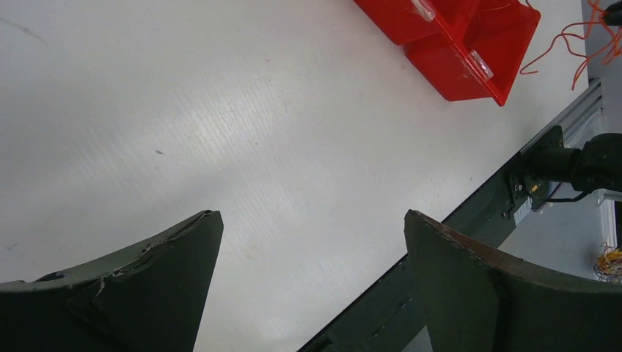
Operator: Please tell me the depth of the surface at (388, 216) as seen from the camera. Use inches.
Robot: 16.4 inches
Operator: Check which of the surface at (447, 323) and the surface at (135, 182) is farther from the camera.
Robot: the surface at (135, 182)
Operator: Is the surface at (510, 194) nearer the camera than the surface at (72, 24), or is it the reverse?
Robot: the surface at (72, 24)
